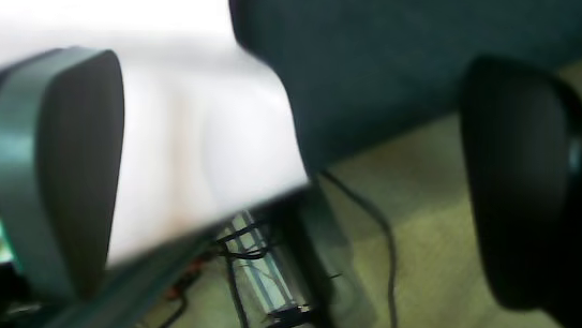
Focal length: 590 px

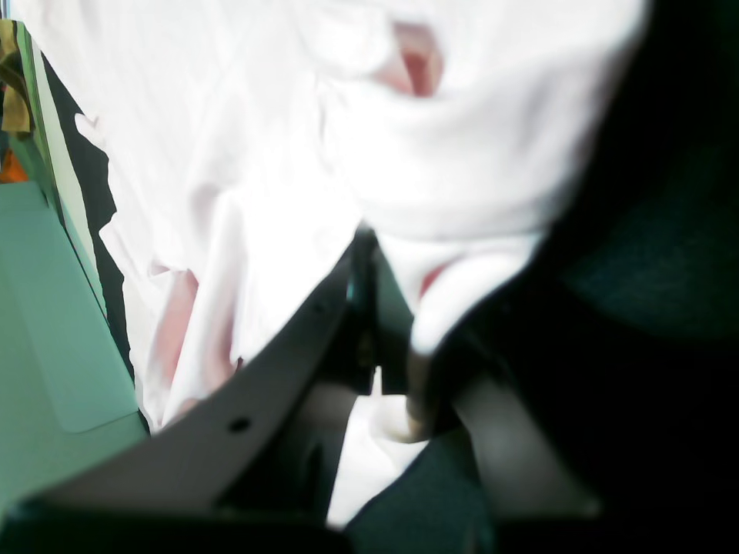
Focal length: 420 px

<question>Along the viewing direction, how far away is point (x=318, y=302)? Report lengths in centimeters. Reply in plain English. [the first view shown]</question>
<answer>Around 93.9 cm.</answer>
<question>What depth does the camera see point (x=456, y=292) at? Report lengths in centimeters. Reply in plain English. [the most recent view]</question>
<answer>Looks like 8.4 cm.</answer>
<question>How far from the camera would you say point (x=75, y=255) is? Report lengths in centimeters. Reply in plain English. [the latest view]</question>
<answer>83.3 cm or so.</answer>
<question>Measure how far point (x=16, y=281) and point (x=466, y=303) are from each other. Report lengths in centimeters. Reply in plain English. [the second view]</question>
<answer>Just about 94.5 cm.</answer>
